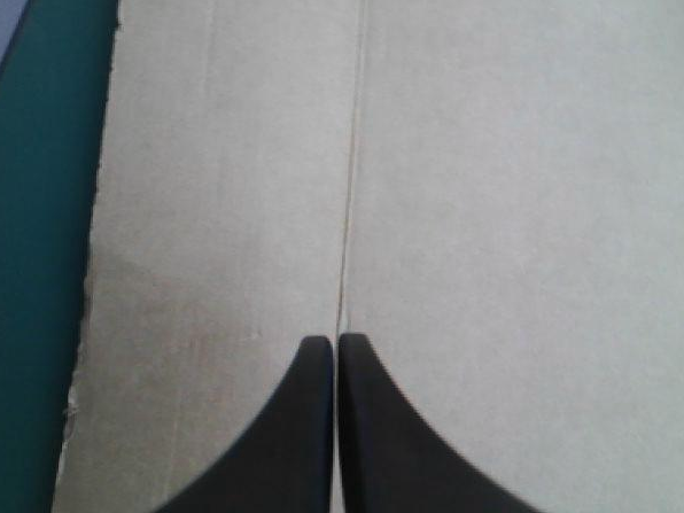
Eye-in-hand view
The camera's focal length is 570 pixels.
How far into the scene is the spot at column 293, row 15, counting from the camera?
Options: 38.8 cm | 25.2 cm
25.2 cm
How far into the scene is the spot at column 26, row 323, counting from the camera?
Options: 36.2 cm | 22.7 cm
22.7 cm
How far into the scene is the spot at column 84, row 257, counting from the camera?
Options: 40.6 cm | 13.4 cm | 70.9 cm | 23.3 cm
23.3 cm
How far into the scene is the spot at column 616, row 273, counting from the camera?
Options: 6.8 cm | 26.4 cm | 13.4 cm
26.4 cm
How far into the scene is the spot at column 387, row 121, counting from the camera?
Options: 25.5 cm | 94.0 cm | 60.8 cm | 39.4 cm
25.5 cm
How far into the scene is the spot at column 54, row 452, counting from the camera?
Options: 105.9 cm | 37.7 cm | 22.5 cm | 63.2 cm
22.5 cm
